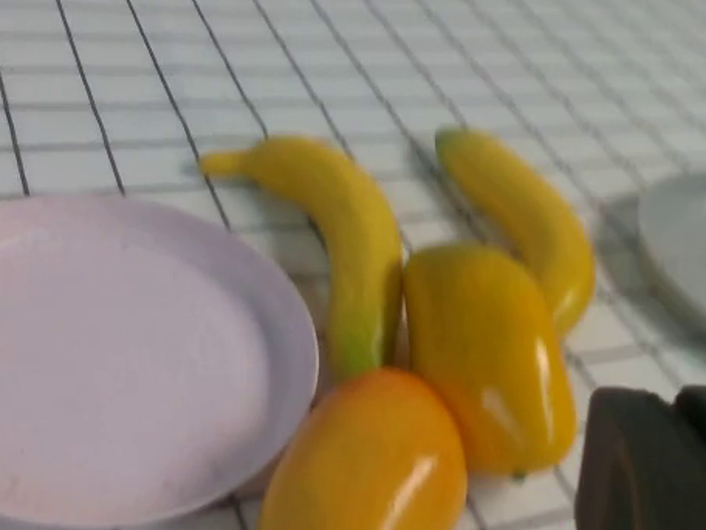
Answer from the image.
Estimate the distance from the camera to the pink plate at (x=81, y=357). Use cm. Digits only.
Answer:
39.1
Please report the distance between the lens and the orange fruit at (x=366, y=502). Use cm. Digits only.
Answer:
31.1
I need to know which is nearer the camera, the point at (x=593, y=36) or the point at (x=658, y=228).
Answer:
point at (x=658, y=228)
For the point at (x=30, y=454) and the point at (x=494, y=70), which is farther from the camera?
Answer:
point at (x=494, y=70)
How much farther than the point at (x=434, y=320) is the point at (x=635, y=320) from the camera in cm? Digits only.
Answer:
8.8
Let me know the depth of the point at (x=10, y=227). Use cm. Digits only.
Answer:
42.3
Can you measure the orange fruit at (x=366, y=502) to the pink plate at (x=81, y=357) in cm? Digits only.
Answer:
14.9
How long would a straight line from the point at (x=635, y=320) to the point at (x=658, y=228) be in cm? Digits only.
Answer:
7.7
